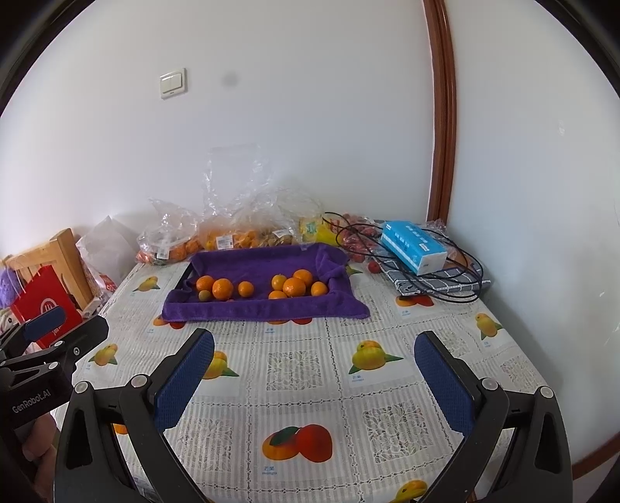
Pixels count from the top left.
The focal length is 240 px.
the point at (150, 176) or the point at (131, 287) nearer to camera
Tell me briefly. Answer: Closer: the point at (131, 287)
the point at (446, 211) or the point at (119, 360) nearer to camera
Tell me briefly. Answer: Closer: the point at (119, 360)
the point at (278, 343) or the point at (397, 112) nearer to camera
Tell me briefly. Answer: Closer: the point at (278, 343)
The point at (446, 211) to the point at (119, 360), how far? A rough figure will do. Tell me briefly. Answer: ~934 millimeters
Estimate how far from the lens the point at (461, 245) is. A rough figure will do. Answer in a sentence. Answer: The camera is 619 millimeters from the point at (461, 245).
